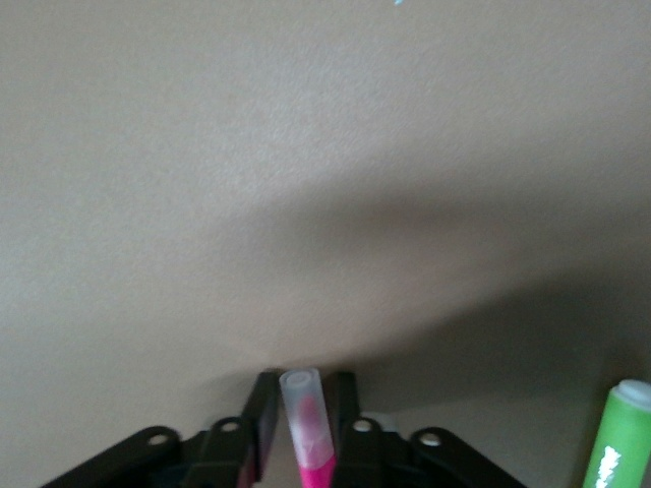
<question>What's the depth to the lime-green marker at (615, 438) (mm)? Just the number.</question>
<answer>140</answer>
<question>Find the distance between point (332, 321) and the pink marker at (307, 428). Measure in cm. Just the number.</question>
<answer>4.3</answer>
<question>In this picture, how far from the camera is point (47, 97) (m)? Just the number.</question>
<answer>0.139</answer>
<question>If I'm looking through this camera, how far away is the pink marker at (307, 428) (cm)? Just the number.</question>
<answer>15.1</answer>
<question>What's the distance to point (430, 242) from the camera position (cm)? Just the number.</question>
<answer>13.9</answer>
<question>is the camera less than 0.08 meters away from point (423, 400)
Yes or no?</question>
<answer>no</answer>
